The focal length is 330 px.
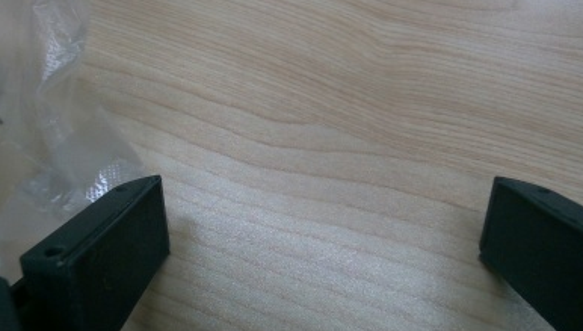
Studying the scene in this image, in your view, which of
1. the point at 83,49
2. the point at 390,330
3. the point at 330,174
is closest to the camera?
the point at 390,330

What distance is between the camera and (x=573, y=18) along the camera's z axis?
0.140 metres

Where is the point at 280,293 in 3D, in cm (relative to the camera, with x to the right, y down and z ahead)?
(-0.3, 3.7, 9.6)

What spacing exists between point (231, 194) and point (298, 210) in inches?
0.90

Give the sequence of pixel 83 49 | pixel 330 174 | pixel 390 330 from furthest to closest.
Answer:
1. pixel 83 49
2. pixel 330 174
3. pixel 390 330

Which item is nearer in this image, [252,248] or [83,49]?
[252,248]

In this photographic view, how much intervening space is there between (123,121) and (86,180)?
0.034 m

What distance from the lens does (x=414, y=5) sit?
0.145 metres

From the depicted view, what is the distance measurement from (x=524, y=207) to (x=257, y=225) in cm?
7.1

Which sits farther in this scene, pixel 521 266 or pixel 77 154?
pixel 77 154

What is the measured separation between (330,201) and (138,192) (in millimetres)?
58

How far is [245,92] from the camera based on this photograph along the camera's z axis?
0.127 m

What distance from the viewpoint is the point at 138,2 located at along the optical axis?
0.487ft

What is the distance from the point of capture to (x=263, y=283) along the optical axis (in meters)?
0.097

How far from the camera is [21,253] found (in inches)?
3.44

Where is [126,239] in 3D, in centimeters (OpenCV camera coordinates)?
(-3.4, 1.5, 6.8)

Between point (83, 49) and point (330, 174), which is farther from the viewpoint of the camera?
point (83, 49)

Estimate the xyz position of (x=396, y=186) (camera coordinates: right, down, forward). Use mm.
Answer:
(35, 7, 109)

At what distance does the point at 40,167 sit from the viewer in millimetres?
97

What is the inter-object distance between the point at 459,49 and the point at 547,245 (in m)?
0.095

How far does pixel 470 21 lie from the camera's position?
0.460ft

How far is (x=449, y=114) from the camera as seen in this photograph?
121 mm

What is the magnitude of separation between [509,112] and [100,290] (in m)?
0.138
